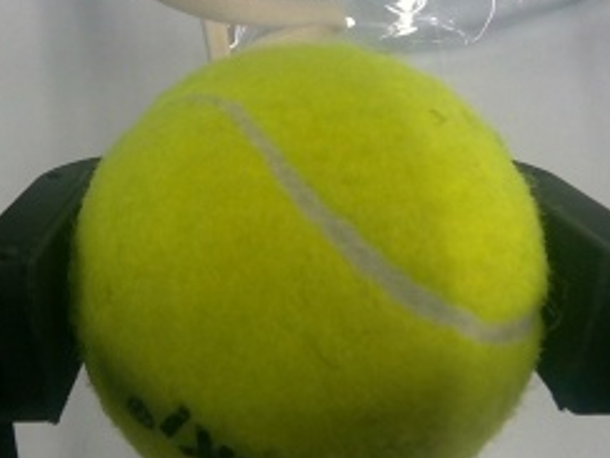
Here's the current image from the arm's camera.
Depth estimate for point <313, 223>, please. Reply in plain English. From the lens, point <313, 223> is about 6.5 cm away.
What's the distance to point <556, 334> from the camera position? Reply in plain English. From where the picture was taken, point <556, 334> is about 8.7 cm away.
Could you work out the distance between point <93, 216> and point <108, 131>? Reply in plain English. The actual distance between point <93, 216> and point <108, 131> is close to 20.6 cm.
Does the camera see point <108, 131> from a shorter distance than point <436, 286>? No
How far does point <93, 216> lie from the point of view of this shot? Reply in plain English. Point <93, 216> sits 7.5 cm from the camera.
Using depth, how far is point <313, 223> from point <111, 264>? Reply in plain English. The real-world distance between point <313, 223> and point <111, 264> is approximately 2.7 cm.
